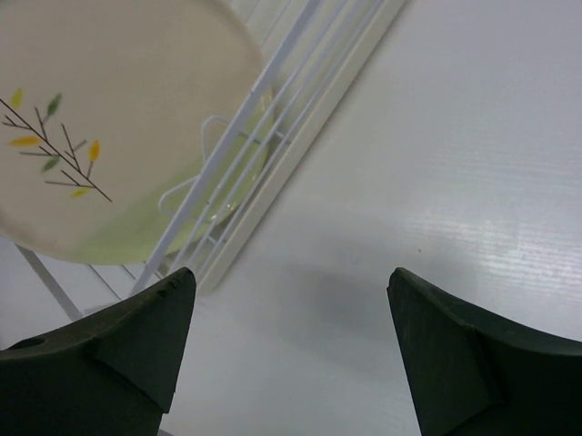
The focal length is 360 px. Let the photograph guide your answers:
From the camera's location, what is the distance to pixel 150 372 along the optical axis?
0.336 ft

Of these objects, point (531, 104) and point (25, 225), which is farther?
point (531, 104)

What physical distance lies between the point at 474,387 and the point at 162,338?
0.288ft

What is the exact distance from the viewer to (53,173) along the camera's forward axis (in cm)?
22.4

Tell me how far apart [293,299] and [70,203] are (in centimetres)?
19.6

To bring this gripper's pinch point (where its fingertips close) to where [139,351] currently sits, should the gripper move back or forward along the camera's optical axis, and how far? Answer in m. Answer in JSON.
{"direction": "back", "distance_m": 0.053}

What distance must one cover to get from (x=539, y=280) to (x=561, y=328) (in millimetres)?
36

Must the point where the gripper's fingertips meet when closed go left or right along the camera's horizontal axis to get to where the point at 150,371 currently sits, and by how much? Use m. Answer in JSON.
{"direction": "left", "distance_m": 0.040}

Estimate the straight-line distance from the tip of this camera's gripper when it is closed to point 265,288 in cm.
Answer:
20.2

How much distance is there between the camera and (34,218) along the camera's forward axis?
0.757ft

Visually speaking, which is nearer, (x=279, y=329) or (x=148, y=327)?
(x=148, y=327)

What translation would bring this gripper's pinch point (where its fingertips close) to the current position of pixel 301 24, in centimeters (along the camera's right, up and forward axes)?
(0.5, 13.5, 5.3)

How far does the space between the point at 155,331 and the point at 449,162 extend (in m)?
0.263

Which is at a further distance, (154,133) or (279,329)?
(279,329)

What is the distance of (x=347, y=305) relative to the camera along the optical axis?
313 mm

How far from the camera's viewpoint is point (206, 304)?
36.9cm

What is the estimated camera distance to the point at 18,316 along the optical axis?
0.480 metres

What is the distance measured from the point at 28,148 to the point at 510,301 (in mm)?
342

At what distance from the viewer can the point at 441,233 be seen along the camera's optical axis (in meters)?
0.290

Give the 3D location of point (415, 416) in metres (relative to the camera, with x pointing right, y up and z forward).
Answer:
(0.096, -0.158, 0.285)

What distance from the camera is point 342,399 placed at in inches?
12.15

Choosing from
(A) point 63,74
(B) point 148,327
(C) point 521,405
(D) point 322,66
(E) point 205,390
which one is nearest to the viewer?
(C) point 521,405

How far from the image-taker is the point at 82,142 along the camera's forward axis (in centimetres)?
22.4

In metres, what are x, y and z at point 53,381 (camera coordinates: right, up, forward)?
(-0.043, -0.028, 0.062)

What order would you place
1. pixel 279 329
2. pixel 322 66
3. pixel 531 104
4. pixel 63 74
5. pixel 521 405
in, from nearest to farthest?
pixel 521 405
pixel 63 74
pixel 531 104
pixel 322 66
pixel 279 329

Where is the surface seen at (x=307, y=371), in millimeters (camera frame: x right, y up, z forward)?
(11, -137, 323)

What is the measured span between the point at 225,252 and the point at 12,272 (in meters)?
0.376
